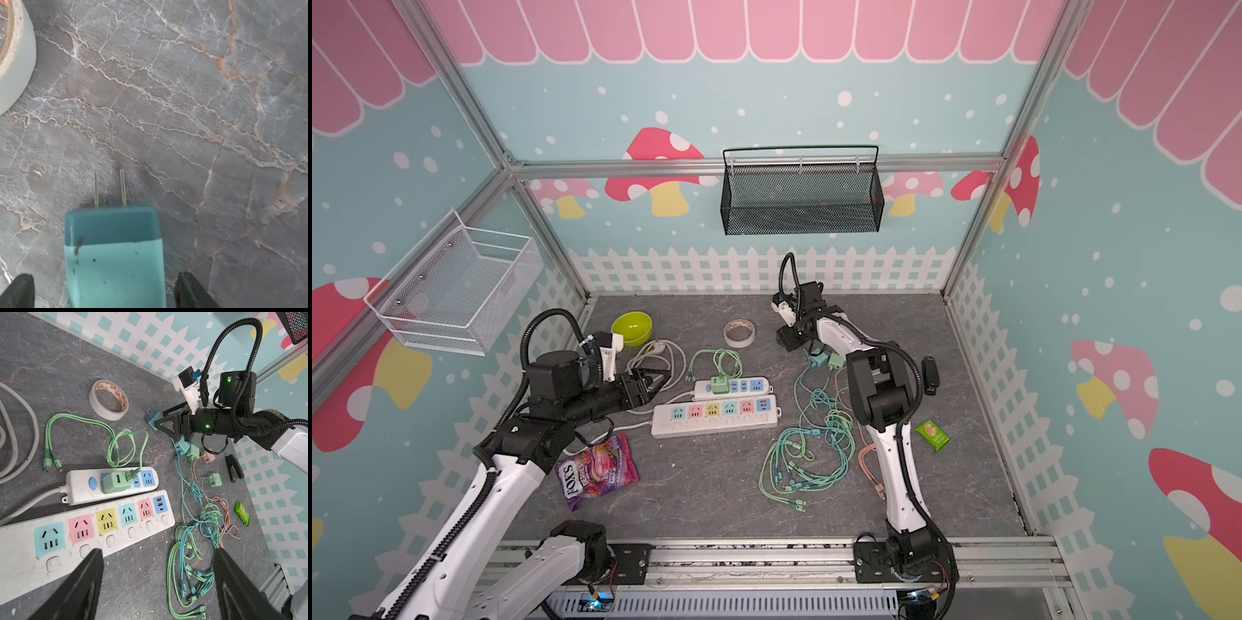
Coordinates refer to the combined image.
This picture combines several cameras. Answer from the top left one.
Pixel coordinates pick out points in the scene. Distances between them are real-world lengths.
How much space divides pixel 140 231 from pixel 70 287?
1.43 inches

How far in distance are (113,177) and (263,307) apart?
0.097 meters

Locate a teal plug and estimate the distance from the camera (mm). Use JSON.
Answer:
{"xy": [115, 276], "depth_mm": 102}

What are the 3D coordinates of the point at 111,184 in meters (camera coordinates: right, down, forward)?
(-0.024, 0.016, 0.133)

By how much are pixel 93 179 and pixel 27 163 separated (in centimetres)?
3.8

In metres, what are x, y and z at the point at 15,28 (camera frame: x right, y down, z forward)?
(-0.069, -0.058, 0.112)

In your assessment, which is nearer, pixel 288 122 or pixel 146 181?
pixel 146 181

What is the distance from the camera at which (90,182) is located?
0.131m

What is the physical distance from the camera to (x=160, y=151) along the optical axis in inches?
5.55

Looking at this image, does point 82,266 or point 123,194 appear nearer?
point 82,266

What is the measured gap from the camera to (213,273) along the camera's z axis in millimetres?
136

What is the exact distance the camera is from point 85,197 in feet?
0.423

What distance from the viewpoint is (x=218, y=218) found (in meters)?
0.141

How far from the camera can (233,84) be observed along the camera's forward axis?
0.510ft

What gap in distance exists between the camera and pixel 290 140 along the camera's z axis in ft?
0.511

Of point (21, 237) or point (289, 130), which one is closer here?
point (21, 237)

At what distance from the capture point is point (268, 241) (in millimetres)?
144

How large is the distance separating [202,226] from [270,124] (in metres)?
0.067
